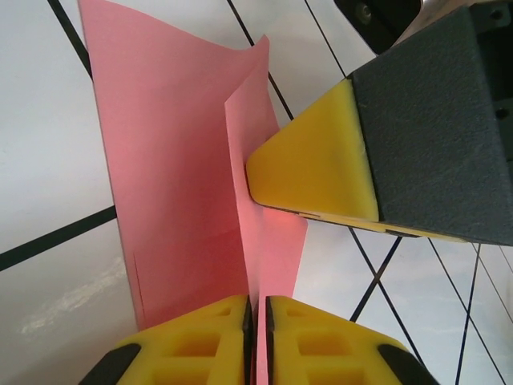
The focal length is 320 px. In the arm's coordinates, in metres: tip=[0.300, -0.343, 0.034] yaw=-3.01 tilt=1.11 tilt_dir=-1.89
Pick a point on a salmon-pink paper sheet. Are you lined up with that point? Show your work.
Salmon-pink paper sheet: pixel (186, 112)
Going straight down, the gripper lands at: (211, 316)
Offset right in the image ≈ -0.021 m
Offset up in the image ≈ 0.078 m
Image right, in the arm's axes = (cos(yaw), sin(yaw)) = (cos(-3.01), sin(-3.01)) = (-0.991, -0.131)
Image up, in the arm's axes = (-sin(yaw), cos(yaw)) = (0.131, -0.991)
Move = offset right * image right + offset up * image up = -0.021 * (-0.991, -0.131) + 0.078 * (0.131, -0.991) = (0.031, -0.075) m
New position = tip + move = (0.300, -0.343) + (0.031, -0.075) = (0.331, -0.418) m
Distance to move = sqrt(0.031^2 + (-0.075)^2) = 0.081 m
Lined up (within 0.02 m)? 0.081 >= 0.02, so no
